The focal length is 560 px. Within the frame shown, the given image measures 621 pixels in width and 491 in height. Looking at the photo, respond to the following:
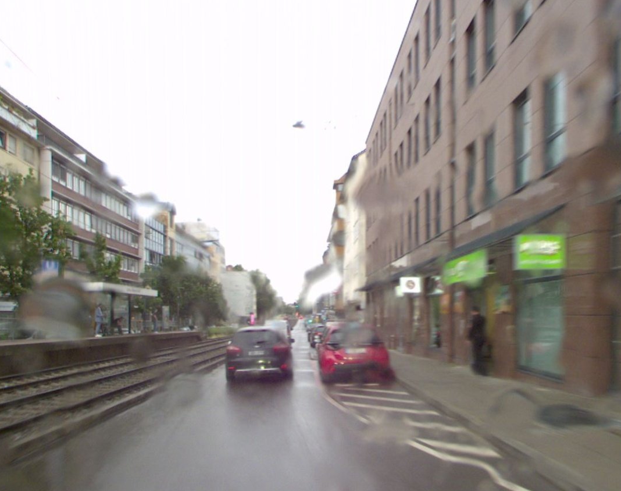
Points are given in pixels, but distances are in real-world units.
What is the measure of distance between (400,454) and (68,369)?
57.9 feet

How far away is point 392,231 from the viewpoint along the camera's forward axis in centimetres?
3004

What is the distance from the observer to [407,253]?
2544cm

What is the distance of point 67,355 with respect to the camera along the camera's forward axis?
23.8 metres

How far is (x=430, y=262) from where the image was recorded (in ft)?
63.1

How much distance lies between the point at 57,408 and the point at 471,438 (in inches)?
337

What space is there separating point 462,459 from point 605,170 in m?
5.58

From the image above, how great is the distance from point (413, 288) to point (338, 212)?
42483 mm

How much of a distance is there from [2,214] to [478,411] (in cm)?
3545

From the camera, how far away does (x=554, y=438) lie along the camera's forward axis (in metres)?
6.35

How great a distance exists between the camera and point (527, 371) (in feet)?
39.1

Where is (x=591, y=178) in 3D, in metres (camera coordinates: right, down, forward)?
(4.44, -0.99, 9.42)

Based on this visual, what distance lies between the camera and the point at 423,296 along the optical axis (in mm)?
21690

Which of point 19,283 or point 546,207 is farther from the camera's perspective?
point 19,283

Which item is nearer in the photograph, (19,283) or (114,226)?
(19,283)

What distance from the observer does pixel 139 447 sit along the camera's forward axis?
686 cm

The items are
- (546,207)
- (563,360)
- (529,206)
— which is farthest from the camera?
(529,206)

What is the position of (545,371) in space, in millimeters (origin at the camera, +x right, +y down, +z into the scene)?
(4921, 2668, 11859)

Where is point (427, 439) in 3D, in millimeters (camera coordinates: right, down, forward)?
(1529, 2546, 7244)

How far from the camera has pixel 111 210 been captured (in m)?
64.2

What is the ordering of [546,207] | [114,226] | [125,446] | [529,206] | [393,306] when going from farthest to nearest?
[114,226] → [393,306] → [529,206] → [546,207] → [125,446]

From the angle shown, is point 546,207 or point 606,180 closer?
point 606,180

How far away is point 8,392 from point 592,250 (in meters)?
13.5
